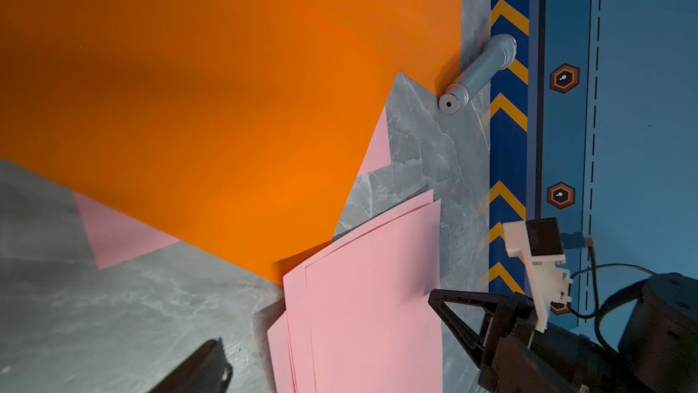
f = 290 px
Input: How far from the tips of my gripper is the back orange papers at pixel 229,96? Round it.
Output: About 13 cm.
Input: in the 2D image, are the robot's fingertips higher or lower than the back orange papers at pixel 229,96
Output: Lower.
